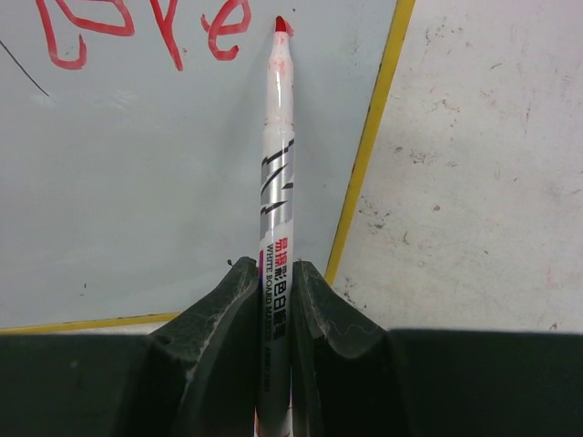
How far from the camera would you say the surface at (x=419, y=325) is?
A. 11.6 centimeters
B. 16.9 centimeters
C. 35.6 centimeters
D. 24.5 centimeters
D
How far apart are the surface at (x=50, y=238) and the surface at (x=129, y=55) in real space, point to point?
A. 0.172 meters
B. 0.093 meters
B
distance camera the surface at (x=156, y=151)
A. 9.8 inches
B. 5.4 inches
B
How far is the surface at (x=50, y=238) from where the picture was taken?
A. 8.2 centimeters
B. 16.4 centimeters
B
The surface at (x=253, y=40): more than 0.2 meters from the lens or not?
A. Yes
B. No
B
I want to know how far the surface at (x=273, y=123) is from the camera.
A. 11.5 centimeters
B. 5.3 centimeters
A
